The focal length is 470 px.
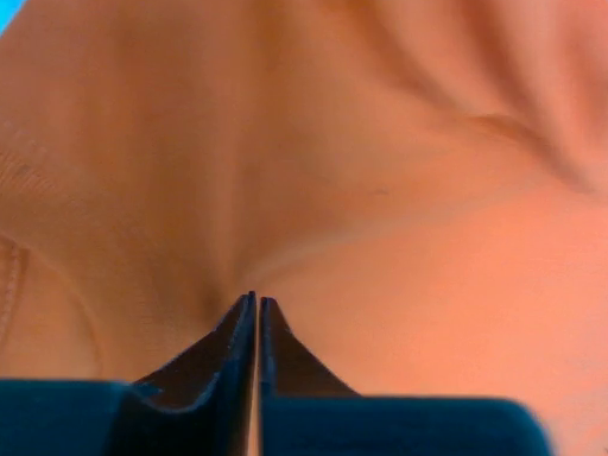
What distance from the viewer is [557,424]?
1.069ft

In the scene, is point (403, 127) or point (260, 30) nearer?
point (260, 30)

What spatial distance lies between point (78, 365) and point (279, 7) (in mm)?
124

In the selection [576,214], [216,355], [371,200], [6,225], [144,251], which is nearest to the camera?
[216,355]

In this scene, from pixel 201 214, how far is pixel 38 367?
7.1cm

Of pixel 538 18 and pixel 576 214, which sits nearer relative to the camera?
pixel 538 18

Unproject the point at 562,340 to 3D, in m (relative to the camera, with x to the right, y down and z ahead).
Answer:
(0.148, 0.065, 0.271)

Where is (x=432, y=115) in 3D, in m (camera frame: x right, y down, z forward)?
(0.043, -0.038, 0.161)

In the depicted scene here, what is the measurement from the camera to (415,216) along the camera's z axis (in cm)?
17.8

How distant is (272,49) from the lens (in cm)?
12.8

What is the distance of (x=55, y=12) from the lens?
0.102 meters

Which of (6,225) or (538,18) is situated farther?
(538,18)

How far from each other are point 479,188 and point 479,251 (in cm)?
3.2

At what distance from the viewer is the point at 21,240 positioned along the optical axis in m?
0.118

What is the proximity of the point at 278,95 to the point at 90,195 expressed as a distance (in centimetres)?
5.9

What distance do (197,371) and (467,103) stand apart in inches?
5.03

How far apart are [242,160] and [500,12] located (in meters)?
0.089

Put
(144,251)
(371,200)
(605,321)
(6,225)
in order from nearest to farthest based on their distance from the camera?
(6,225), (144,251), (371,200), (605,321)

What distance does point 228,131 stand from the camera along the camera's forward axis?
133mm

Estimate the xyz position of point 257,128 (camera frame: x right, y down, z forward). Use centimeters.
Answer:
(-1.4, -2.9, 13.7)

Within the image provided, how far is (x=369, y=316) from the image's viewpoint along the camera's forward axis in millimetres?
195

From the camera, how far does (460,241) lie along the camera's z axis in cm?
19.7

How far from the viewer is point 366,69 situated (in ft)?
0.469
